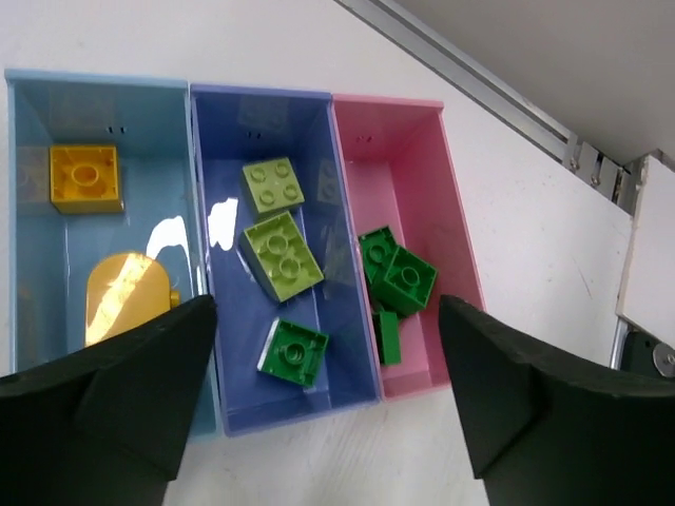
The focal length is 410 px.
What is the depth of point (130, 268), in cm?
20.7
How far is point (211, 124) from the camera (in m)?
0.231
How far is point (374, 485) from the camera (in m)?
0.261
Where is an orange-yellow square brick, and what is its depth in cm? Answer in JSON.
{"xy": [82, 171], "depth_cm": 22.3}
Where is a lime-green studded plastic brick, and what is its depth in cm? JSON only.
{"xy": [277, 253], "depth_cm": 24.6}
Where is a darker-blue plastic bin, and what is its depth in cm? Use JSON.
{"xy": [243, 125], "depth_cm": 23.8}
